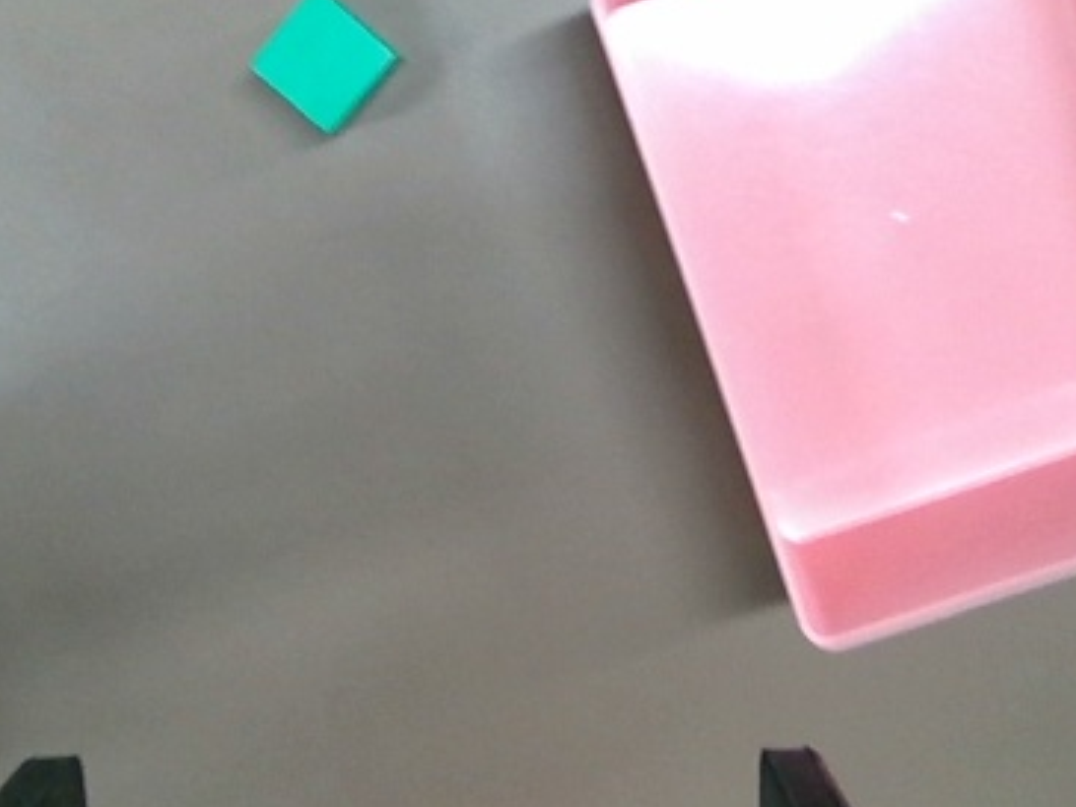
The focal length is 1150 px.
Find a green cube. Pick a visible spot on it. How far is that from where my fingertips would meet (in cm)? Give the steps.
Where the fingertips would meet: at (425, 767), depth ≈ 16.4 cm
Green cube: at (326, 63), depth ≈ 52.5 cm
Ahead = object depth − fingertip depth = 52.5 − 16.4 = 36.1 cm
Right of the fingertips ≈ -6.9 cm
Down from the fingertips ≈ -19.2 cm
Straight-line distance = √(ahead² + right² + down²) = √(36.1² + (-6.9)² + (-19.2)²) = 41.5 cm
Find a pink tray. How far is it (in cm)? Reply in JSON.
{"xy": [938, 110], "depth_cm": 57.1}
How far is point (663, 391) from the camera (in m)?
0.61
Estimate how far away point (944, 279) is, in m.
0.59
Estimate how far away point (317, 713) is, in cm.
66.0
